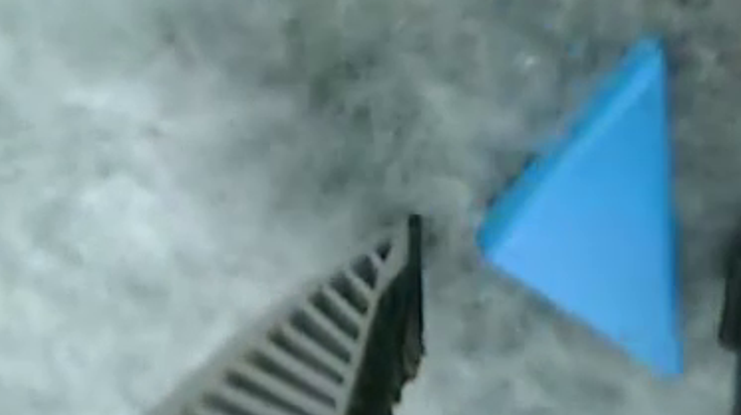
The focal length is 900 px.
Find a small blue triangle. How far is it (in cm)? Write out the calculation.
Position in the image: (602, 219)
Edges: (486, 214), (674, 205)
Span in pixels = √((674 - 486)² + (214 - 205)²) = 188 px
True span ≈ 2.5 cm
Distance = focal length × true span / span in pixels = 900 × 2.5 / 188 = 12.0 cm
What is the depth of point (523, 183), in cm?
11.8
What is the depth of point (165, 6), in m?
0.111
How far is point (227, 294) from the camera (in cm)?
12.6
